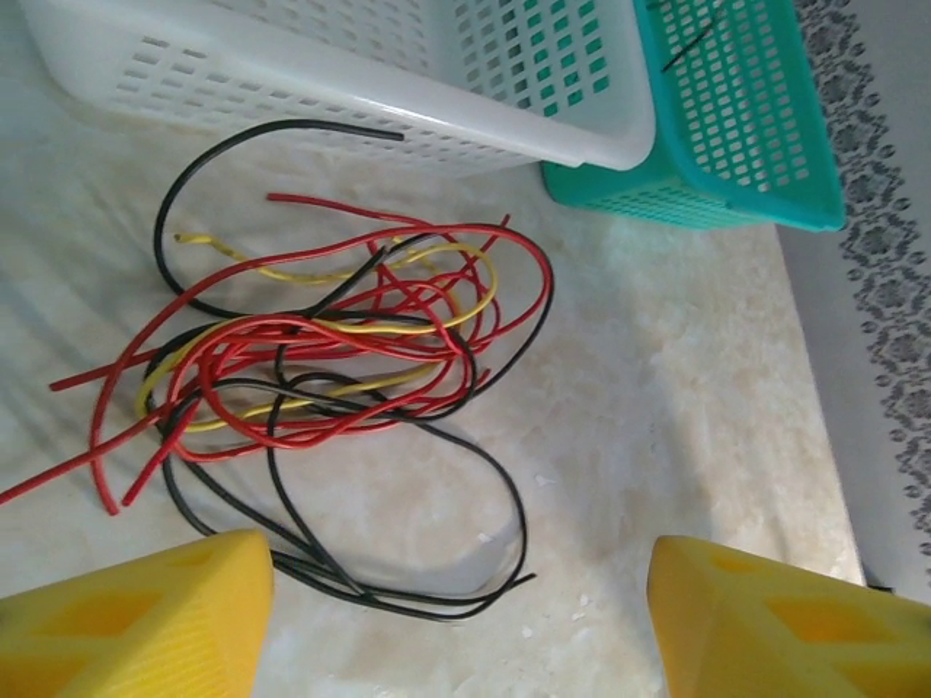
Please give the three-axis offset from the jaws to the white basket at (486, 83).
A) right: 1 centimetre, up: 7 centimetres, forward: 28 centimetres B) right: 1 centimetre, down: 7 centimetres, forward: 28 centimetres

A) right: 1 centimetre, up: 7 centimetres, forward: 28 centimetres

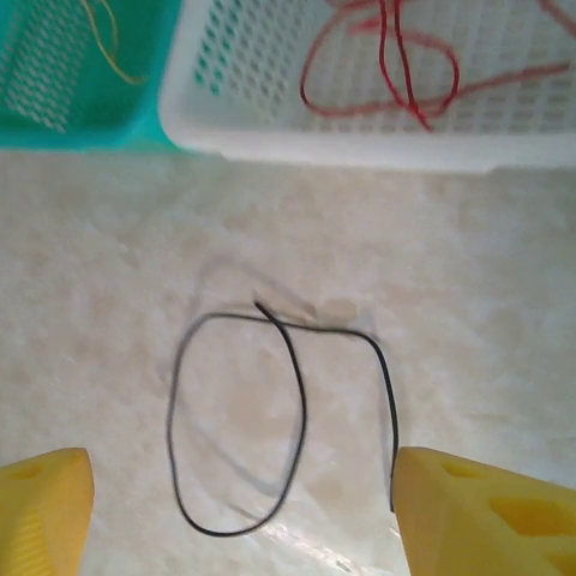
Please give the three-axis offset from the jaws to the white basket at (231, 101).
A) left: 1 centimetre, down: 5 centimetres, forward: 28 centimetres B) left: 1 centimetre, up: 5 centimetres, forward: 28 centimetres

B) left: 1 centimetre, up: 5 centimetres, forward: 28 centimetres

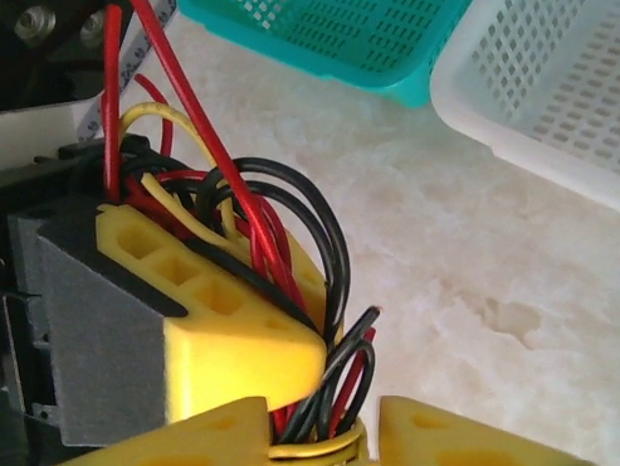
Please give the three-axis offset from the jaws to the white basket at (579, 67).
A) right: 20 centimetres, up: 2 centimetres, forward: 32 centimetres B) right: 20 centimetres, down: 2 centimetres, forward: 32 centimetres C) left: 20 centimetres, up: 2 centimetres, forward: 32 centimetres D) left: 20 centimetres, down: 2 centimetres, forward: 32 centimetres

A) right: 20 centimetres, up: 2 centimetres, forward: 32 centimetres

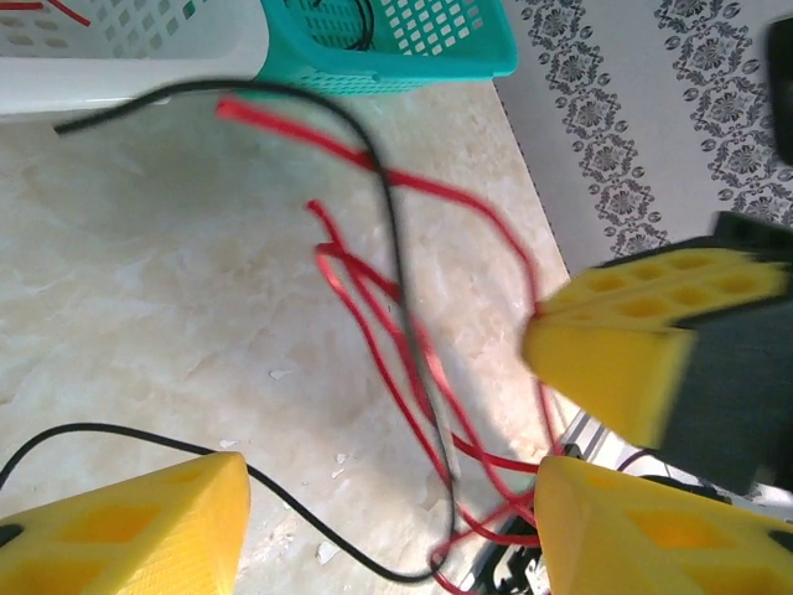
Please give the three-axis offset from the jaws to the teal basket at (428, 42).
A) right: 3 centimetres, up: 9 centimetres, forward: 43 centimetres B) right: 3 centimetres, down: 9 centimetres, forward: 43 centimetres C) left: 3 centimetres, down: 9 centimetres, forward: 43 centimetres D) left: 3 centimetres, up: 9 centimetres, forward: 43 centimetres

A) right: 3 centimetres, up: 9 centimetres, forward: 43 centimetres

